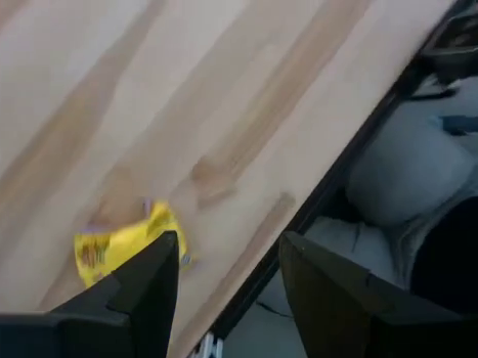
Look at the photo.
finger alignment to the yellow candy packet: 6.9 centimetres to the left / 5.1 centimetres down
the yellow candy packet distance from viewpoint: 20.6 centimetres
